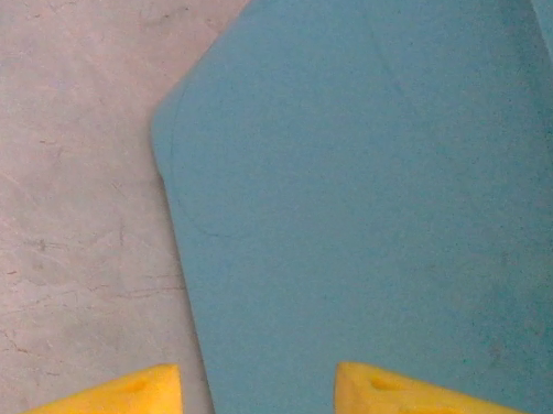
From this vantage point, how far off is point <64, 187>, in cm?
18.3 cm
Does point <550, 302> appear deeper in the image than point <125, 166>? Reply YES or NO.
NO
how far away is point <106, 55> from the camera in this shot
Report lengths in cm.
21.5 cm
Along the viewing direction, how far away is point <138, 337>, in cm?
18.7 cm
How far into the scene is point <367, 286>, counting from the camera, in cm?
13.4 cm
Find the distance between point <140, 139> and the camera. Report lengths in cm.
21.6 cm
